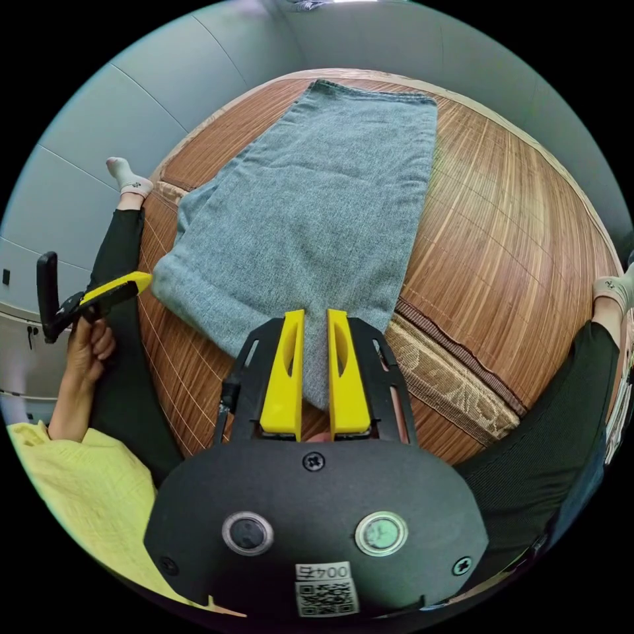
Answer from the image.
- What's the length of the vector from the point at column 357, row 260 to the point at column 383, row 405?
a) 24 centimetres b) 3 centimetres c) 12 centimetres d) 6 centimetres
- c) 12 centimetres
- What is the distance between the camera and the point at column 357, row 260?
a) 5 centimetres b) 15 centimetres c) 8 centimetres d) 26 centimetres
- b) 15 centimetres
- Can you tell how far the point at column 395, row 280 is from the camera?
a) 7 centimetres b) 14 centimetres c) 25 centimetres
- b) 14 centimetres
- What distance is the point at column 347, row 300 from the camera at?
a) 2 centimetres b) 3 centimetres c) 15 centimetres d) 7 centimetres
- c) 15 centimetres
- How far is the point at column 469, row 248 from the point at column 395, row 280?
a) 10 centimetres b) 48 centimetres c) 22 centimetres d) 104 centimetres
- a) 10 centimetres
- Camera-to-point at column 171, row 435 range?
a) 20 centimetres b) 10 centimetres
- a) 20 centimetres
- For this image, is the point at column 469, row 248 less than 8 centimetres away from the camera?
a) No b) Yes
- a) No
